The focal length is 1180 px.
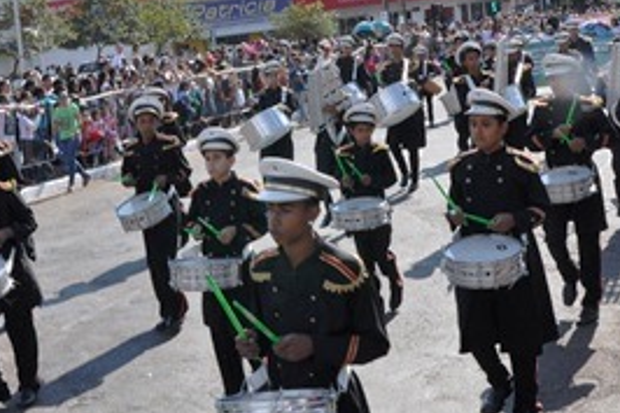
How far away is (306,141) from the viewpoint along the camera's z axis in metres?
24.0

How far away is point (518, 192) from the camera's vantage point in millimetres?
7346

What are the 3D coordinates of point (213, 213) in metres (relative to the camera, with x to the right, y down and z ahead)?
(-0.69, 0.05, 8.43)

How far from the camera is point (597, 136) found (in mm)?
9774

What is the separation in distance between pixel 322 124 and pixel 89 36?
3597cm

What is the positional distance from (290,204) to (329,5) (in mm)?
55159

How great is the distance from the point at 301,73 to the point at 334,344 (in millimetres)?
25157

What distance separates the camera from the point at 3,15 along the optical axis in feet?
143

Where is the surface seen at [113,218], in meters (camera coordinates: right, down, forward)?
(-2.78, 0.16, 16.72)

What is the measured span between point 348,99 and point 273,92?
665 cm

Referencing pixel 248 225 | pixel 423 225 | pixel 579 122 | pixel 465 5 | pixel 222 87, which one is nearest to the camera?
pixel 248 225

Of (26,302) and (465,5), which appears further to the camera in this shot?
(465,5)

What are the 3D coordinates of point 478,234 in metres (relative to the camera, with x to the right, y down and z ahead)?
(1.03, 0.16, 7.28)

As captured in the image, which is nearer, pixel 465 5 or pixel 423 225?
pixel 423 225

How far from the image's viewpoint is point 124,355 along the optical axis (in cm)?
950

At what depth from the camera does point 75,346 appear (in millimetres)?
9938

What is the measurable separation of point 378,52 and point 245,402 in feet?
73.6

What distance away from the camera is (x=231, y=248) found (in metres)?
8.21

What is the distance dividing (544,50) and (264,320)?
17.7 meters

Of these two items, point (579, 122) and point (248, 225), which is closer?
point (248, 225)

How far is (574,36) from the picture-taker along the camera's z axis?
16.5 meters

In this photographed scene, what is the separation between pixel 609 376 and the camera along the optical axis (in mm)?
7951

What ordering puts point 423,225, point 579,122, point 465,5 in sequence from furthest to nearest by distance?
point 465,5, point 423,225, point 579,122
